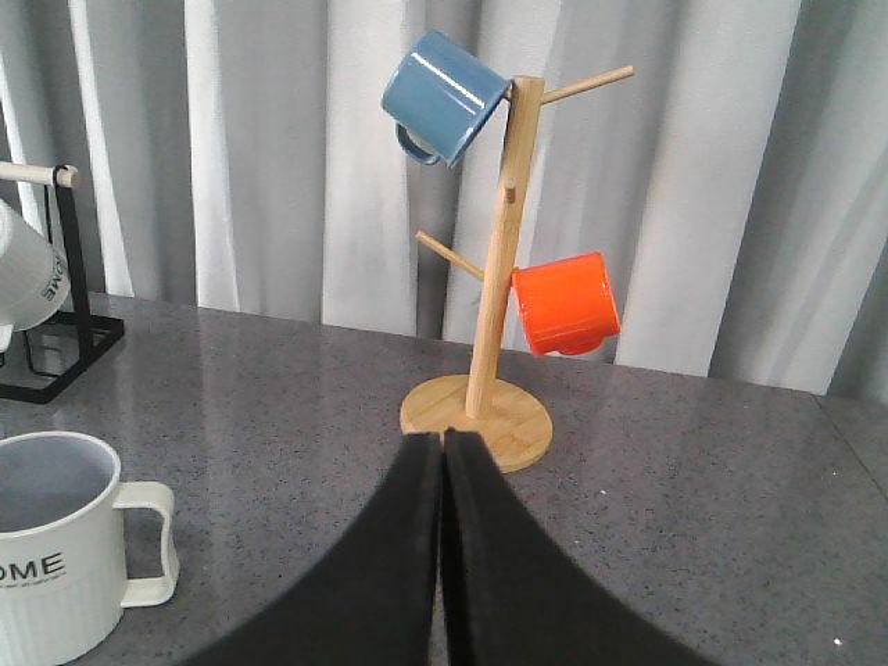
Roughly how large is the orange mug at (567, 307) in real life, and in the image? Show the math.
Real size ≈ 7.2 cm
Edges: (556, 261), (578, 353)
Size in the image = √((578 − 556)² + (353 − 261)²) = 95 px
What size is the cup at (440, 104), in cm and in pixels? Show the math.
Real size ≈ 6.9 cm
Edges: (395, 72), (478, 131)
Size in the image = √((478 − 395)² + (131 − 72)²) = 102 px
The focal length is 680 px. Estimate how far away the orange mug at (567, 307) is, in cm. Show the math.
Depth = focal length × real size ÷ size in the image = 680 × 7.2 ÷ 95 = 51.5 cm
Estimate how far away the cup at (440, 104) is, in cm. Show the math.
Depth = focal length × real size ÷ size in the image = 680 × 6.9 ÷ 102 = 46.0 cm
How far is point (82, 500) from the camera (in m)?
0.389
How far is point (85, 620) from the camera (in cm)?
35.7
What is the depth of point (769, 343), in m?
0.688
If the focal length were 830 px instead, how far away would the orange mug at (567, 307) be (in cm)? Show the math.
Depth = focal length × real size ÷ size in the image = 830 × 7.2 ÷ 95 = 62.9 cm
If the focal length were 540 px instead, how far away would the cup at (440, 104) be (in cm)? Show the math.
Depth = focal length × real size ÷ size in the image = 540 × 6.9 ÷ 102 = 36.5 cm
